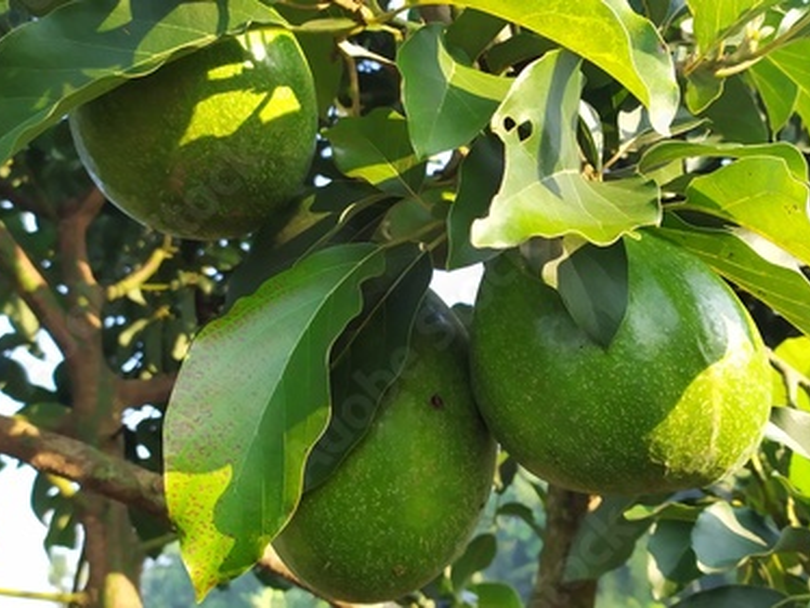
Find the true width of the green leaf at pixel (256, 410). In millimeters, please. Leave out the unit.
56
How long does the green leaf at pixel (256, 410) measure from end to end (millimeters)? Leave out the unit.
134
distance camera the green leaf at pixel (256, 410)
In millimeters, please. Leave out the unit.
685
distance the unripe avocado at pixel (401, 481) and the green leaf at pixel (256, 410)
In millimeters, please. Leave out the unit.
96
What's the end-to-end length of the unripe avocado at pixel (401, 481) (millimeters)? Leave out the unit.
125
